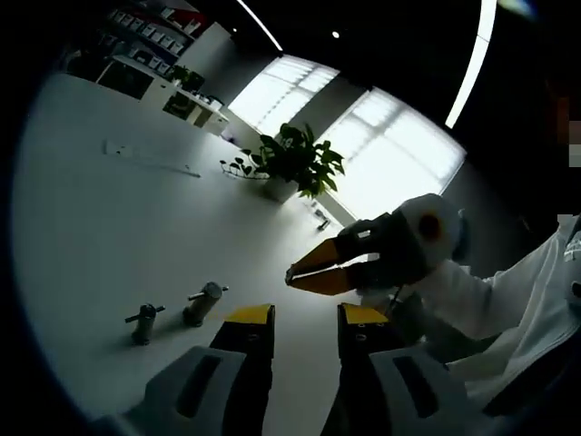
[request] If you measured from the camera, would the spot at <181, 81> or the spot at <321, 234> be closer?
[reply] the spot at <321, 234>
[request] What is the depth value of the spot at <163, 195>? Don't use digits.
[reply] twenty-nine centimetres
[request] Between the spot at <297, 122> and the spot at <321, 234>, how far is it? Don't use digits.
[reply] two hundred forty centimetres
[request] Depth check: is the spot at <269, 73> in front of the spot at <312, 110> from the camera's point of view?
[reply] no
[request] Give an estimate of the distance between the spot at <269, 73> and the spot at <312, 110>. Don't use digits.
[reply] one hundred eighty-six centimetres
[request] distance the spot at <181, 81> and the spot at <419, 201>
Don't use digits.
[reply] three hundred fifty-four centimetres
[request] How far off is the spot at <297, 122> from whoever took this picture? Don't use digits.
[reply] two hundred seventy-three centimetres
